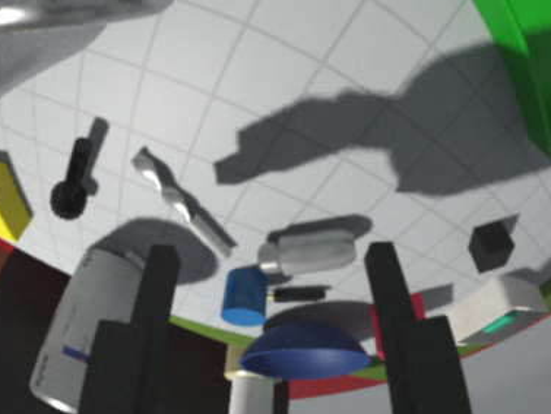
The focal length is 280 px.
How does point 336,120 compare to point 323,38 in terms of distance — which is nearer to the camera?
point 323,38

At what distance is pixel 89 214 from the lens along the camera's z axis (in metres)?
0.156

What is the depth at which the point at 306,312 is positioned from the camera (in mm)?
231

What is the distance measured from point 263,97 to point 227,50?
0.079 feet

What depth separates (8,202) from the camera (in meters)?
0.133

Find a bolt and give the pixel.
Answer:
[69, 198]

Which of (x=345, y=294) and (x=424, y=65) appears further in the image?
(x=345, y=294)

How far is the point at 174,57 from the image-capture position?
0.305 ft

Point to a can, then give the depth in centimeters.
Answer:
(76, 322), 13.4 centimeters

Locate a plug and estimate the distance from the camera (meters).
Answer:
(309,252), 0.141 meters

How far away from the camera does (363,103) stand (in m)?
0.104

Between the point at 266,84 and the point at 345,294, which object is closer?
the point at 266,84

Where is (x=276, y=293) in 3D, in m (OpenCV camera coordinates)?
(0.001, 0.064, 0.198)

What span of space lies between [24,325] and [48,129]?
0.473 metres

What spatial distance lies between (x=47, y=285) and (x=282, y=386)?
643mm

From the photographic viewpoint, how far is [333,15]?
81 millimetres

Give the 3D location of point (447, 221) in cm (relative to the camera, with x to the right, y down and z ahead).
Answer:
(10.7, 0.9, 14.8)

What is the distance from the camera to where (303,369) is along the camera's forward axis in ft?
0.921

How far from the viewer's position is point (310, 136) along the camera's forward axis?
0.382ft

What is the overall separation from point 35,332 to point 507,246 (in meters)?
0.654

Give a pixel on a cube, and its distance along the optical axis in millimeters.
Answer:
(490, 246), 137 millimeters

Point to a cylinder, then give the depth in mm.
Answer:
(244, 297), 168 mm
